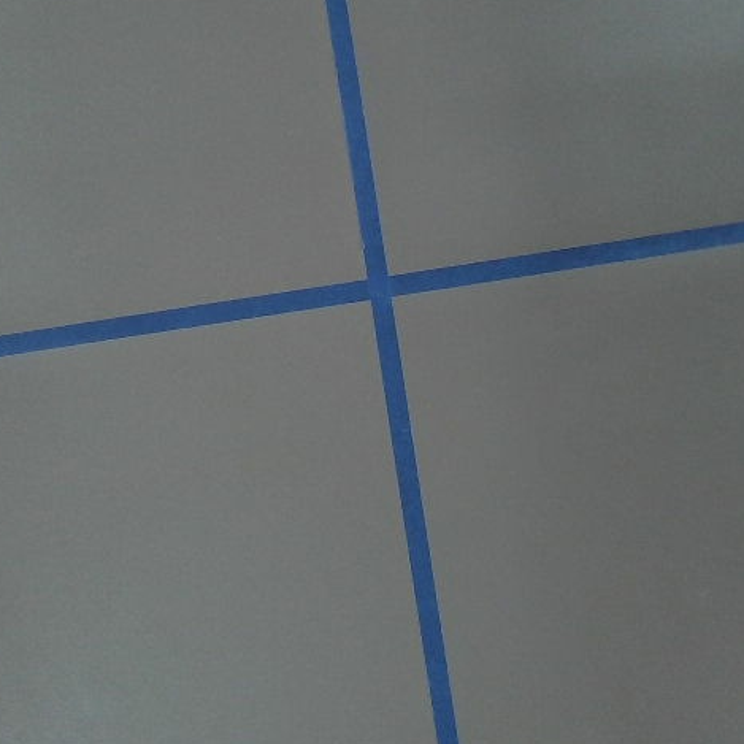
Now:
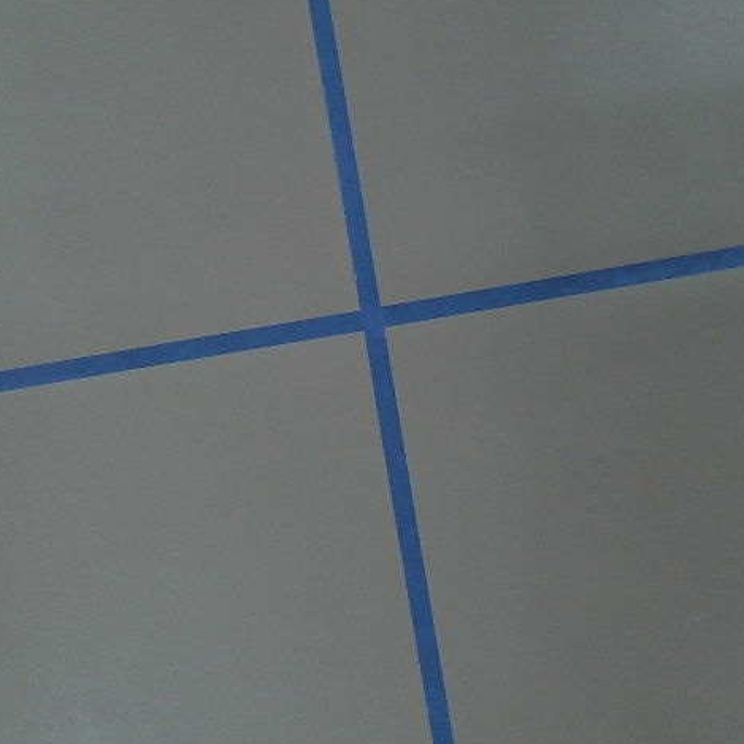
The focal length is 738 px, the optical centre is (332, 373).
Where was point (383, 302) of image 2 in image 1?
[390, 271]
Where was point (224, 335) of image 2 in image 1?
[229, 302]
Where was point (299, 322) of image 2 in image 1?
[305, 291]
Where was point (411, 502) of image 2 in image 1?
[415, 473]
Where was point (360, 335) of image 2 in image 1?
[367, 304]
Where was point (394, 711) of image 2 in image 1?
[394, 684]
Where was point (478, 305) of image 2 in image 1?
[486, 276]
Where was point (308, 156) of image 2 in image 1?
[317, 122]
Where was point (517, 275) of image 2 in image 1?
[527, 246]
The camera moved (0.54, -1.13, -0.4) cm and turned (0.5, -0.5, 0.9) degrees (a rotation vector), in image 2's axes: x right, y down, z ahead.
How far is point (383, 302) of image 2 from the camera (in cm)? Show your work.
Same point in image 1: (390, 271)
Lens distortion: small
With the camera's turn undone = (390, 271) rotated by (-0.5, 0.5, -0.9) degrees = (395, 277)
Parallax in y = 277 - 302 = -25 px
Pixels from centre = 277 - 373 = -96 px
Depth = (focal length · move down - pixels from centre · move ahead) / parallax = (738 · (-1.13) - (-96) · (-0.4)) / (-25) = (-833.94 - 38.4) / (-25) = -872.34 / (-25) = 34.9 cm
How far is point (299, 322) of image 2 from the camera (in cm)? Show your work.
Same point in image 1: (305, 291)
Lens distortion: small
With the camera's turn undone = (305, 291) rotated by (-0.5, 0.5, -0.9) degrees = (310, 298)
Parallax in y = 298 - 322 = -24 px
Pixels from centre = 298 - 373 = -75 px
Depth = (focal length · move down - pixels from centre · move ahead) / parallax = (738 · (-1.13) - (-75) · (-0.4)) / (-24) = (-833.94 - 30) / (-24) = -863.94 / (-24) = 36.0 cm
